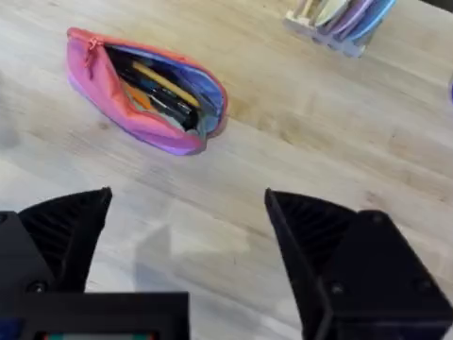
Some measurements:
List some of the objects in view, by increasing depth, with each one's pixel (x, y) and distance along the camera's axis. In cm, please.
1. yellow pencil: [144, 70]; 45.2 cm
2. pink pencil case: [166, 100]; 46.0 cm
3. clear plastic holder: [300, 21]; 51.5 cm

